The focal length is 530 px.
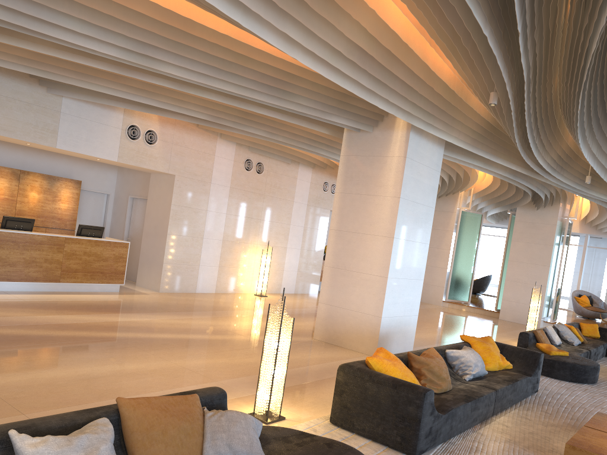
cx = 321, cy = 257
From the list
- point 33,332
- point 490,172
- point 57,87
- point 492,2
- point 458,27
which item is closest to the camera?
point 492,2

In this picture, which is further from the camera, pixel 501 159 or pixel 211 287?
pixel 211 287

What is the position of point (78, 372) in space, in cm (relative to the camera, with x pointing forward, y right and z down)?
(532, -246, 116)

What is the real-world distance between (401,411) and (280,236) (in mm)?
10356

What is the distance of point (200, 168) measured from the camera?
39.2 ft

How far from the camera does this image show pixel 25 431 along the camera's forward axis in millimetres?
2532

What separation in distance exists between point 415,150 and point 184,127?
5.62 metres

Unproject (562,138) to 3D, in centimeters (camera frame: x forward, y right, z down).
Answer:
(881, 403, -200)

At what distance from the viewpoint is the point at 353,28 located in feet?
17.6

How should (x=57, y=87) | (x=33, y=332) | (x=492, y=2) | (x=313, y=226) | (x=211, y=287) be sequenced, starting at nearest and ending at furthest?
(x=492, y=2) < (x=33, y=332) < (x=57, y=87) < (x=211, y=287) < (x=313, y=226)

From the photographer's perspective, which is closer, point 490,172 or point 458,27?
point 458,27

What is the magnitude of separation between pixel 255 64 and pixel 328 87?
120 centimetres

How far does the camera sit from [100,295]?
32.8 ft

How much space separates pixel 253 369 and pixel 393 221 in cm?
321

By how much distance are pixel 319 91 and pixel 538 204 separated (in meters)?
10.2

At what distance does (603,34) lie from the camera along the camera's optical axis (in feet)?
14.2

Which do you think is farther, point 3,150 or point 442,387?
point 3,150

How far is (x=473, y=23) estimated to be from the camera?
444 cm

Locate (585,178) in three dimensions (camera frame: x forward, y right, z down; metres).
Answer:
(10.81, 5.43, -1.64)

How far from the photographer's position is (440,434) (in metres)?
4.65

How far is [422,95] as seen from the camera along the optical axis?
22.5 feet

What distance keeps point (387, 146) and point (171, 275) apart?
6.00 metres

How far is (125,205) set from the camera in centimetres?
1288
